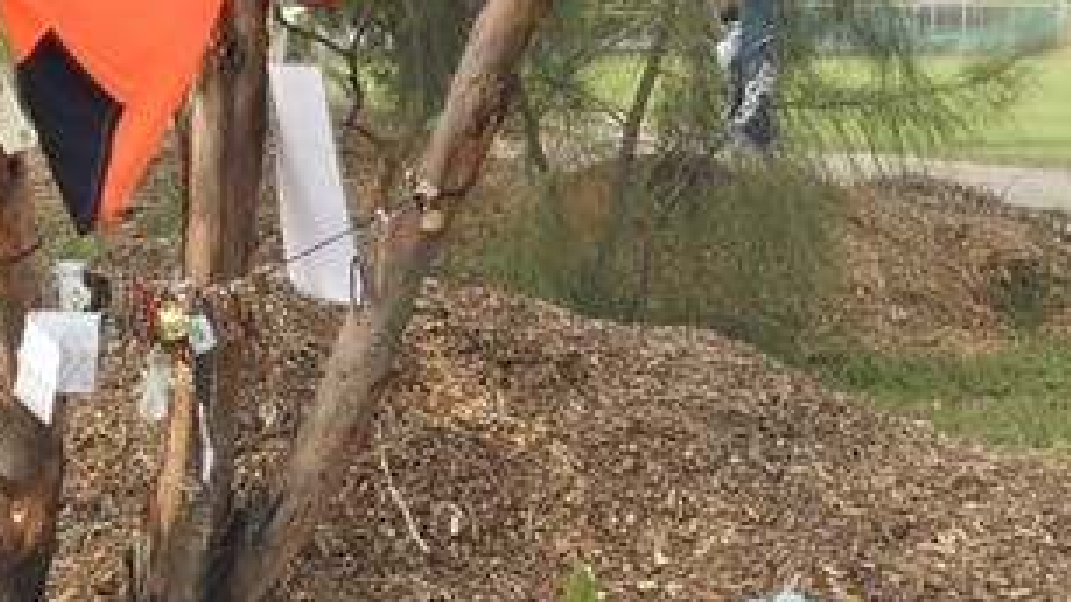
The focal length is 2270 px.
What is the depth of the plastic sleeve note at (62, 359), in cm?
403.1
